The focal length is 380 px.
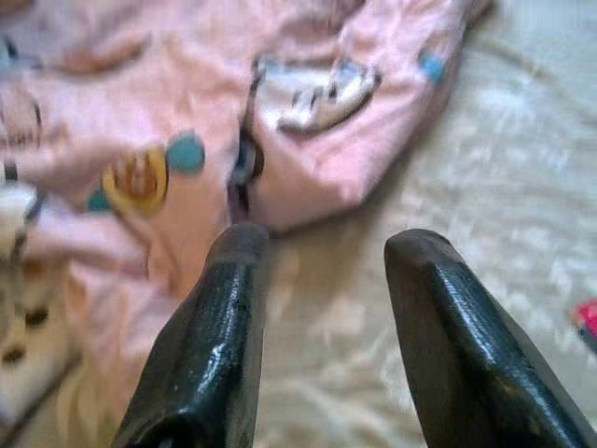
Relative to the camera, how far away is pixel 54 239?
0.986 feet

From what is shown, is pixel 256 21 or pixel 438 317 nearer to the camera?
pixel 438 317

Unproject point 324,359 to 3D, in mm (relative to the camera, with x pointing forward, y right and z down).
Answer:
(330, 20, 121)

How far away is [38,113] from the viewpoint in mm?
433

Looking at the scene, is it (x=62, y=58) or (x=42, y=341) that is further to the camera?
(x=62, y=58)

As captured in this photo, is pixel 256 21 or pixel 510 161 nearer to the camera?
pixel 510 161

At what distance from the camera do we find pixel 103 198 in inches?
13.58

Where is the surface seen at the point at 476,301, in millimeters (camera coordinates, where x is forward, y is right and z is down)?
(65, 30, 14)

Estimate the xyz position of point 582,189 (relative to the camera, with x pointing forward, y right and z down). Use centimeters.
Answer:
(44.9, 34.0, -4.0)

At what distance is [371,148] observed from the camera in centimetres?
41.1

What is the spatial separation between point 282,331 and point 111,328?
142 millimetres

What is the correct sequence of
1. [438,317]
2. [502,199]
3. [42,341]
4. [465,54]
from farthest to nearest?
1. [465,54]
2. [502,199]
3. [42,341]
4. [438,317]

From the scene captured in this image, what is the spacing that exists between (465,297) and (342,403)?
0.28 metres

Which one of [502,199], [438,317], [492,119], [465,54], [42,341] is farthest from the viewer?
[465,54]

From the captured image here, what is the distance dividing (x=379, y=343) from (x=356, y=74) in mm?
343

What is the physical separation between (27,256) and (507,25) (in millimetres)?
782

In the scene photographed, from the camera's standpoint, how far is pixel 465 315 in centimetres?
6.2

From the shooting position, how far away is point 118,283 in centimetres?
29.6

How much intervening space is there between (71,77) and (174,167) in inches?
11.67

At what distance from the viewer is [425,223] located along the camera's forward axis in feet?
1.37

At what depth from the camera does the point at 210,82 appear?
1.549 feet

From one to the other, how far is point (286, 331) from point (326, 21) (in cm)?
47.5

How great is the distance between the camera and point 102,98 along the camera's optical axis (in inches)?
18.31
